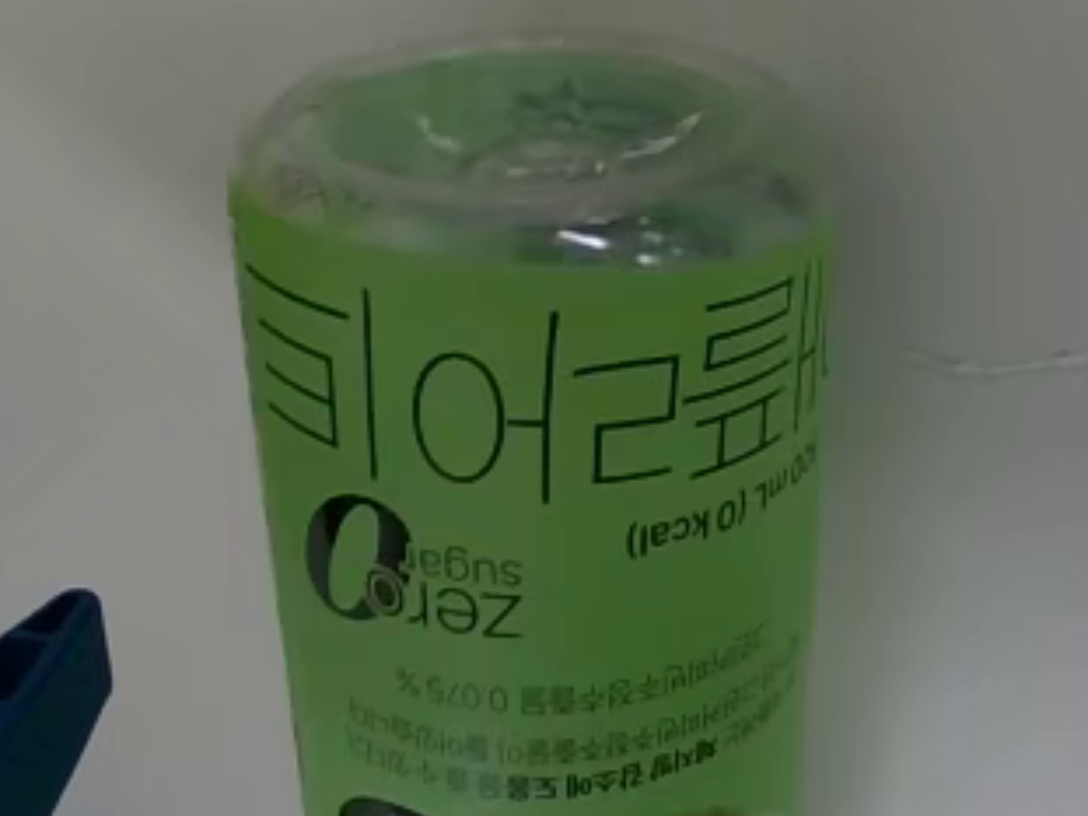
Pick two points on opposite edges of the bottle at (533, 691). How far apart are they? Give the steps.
Physical size: about 5.7 cm
Opposite edges: (288, 691), (802, 691)
Apparent size = 802 - 288 = 514 px
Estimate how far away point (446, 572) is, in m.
0.129
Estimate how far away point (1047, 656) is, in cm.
17.6
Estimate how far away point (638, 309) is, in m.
0.121
